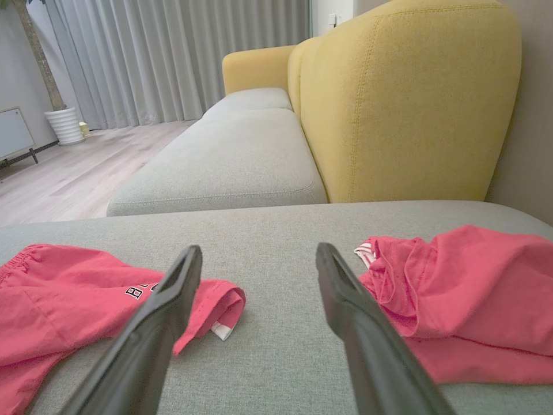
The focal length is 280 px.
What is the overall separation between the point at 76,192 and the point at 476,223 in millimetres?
2022

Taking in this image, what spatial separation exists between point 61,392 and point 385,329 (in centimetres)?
28.5

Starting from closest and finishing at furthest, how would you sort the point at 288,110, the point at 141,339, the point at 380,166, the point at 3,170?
the point at 141,339
the point at 380,166
the point at 288,110
the point at 3,170

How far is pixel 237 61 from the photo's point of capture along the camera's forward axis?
2.727 meters

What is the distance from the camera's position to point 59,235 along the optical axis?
46.2 centimetres

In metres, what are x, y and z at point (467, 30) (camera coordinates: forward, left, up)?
(0.491, -0.309, 0.287)

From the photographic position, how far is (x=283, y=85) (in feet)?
9.091

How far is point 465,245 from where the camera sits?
11.55 inches

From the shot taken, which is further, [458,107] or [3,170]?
[3,170]

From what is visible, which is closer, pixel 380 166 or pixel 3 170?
pixel 380 166

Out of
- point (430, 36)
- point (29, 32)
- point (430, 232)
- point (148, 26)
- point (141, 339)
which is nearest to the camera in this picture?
point (141, 339)

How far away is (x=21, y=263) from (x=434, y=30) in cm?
69.2

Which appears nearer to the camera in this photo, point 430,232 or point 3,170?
point 430,232

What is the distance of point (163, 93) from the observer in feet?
11.975

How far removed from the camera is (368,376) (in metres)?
0.062

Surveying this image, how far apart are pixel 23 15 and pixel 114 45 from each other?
942 millimetres

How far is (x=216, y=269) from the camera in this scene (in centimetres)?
33.8

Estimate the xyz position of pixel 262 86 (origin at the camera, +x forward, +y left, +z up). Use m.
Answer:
(2.794, 0.135, 1.152)

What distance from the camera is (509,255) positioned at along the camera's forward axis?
0.848 ft

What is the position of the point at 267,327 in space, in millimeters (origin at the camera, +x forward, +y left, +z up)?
(262, 8, -114)

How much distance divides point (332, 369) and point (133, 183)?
696 millimetres

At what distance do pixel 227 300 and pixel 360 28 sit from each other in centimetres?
54.5

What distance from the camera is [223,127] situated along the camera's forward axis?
1172mm
